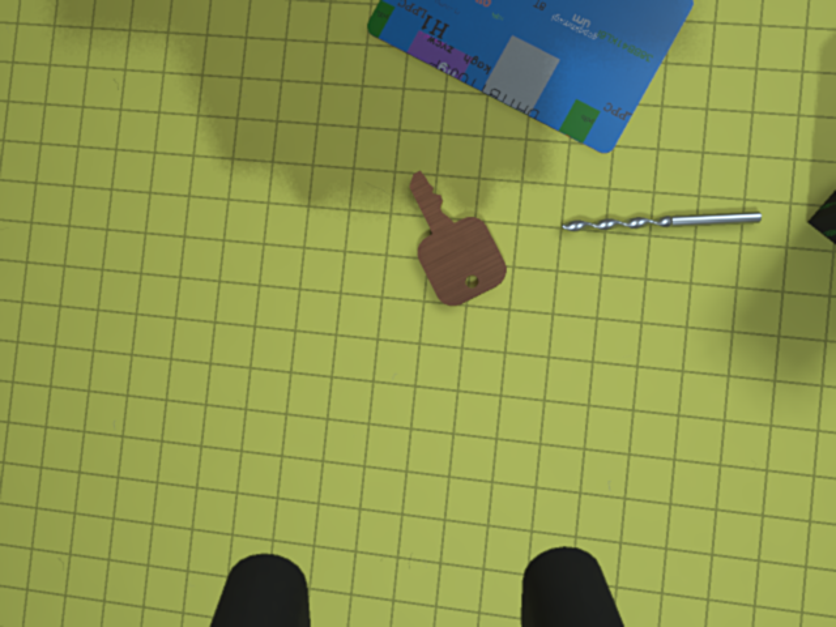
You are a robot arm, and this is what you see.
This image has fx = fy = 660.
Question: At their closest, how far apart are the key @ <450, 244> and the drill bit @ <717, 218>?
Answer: roughly 2.0 cm

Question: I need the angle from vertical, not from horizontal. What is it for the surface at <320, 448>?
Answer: roughly 90 deg

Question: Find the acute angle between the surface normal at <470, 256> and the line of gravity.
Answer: roughly 0 deg

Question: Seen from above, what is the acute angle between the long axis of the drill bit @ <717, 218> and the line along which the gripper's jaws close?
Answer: roughly 1 deg

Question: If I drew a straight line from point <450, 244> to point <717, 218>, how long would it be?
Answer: roughly 7.8 cm

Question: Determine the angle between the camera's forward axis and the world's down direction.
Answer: roughly 6 deg

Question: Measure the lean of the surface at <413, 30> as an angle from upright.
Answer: roughly 90 deg

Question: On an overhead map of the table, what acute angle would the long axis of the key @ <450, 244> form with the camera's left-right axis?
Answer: roughly 64 deg

